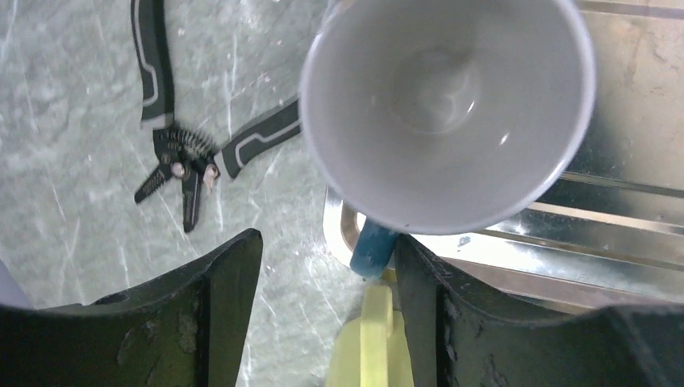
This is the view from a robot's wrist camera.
Prompt: Using camera axes x right, y down, z forward, what displacement in cm would take the gripper's fingertips to the blue mug?
Response: (1.9, 0.3, -1.0)

